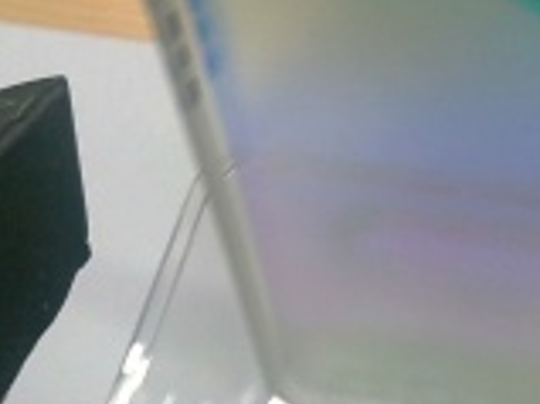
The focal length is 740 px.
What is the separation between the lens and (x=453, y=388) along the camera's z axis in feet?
0.570

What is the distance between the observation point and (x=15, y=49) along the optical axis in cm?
27.9

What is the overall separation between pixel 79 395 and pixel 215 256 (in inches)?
1.99

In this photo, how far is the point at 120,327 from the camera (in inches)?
8.37

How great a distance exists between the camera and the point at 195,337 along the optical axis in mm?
205

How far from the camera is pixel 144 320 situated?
212mm

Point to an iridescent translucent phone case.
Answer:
(419, 62)

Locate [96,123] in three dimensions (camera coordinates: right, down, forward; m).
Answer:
(-0.057, -0.027, 0.252)

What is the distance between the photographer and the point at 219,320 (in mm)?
206

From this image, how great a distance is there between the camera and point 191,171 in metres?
0.233

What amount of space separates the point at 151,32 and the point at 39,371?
0.144m

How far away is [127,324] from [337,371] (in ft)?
0.213

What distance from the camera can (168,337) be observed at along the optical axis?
20.7 centimetres

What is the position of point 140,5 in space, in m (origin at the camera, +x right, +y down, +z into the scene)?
(-0.053, -0.082, 0.307)
